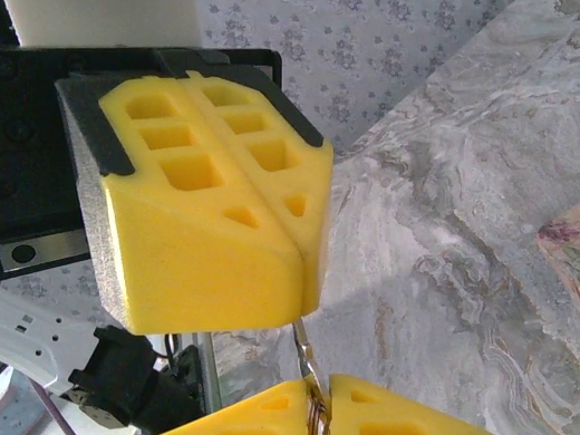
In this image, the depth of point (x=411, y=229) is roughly 0.478 meters.
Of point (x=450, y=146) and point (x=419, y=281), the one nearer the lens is point (x=419, y=281).
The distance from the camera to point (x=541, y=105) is 0.470 meters.
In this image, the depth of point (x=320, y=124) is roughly 0.741 meters.
